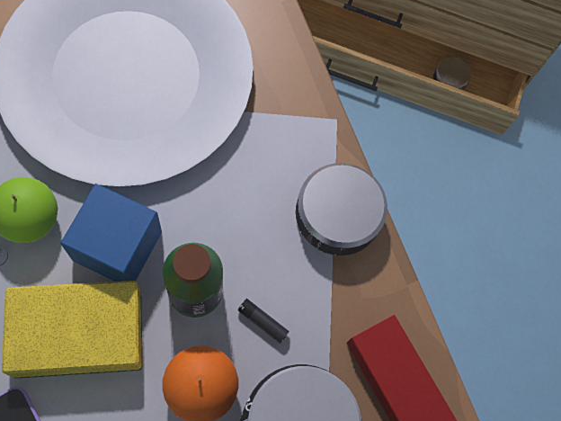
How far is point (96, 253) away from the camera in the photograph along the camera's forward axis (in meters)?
0.639

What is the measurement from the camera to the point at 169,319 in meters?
0.687

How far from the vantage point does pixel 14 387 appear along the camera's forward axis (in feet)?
2.134

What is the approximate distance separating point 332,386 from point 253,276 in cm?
18.9

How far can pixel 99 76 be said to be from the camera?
758mm

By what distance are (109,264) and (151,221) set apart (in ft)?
0.170

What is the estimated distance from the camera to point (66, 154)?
71.7 cm

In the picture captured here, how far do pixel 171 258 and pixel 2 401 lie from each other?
19.7 cm

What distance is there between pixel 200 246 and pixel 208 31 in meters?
0.276

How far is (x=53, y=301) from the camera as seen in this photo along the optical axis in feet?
2.123

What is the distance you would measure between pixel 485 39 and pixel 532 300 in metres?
0.580

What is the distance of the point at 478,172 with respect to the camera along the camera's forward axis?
173.5 centimetres

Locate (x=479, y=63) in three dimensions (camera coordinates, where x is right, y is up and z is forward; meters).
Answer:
(0.480, 0.355, 1.806)

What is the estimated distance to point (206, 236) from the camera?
716 millimetres

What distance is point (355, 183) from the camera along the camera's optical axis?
2.324ft

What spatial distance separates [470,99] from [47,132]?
116.4cm

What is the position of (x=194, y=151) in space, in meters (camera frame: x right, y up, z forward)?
(-0.084, 0.057, 0.726)

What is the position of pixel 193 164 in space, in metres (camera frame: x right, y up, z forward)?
(-0.084, 0.045, 0.718)
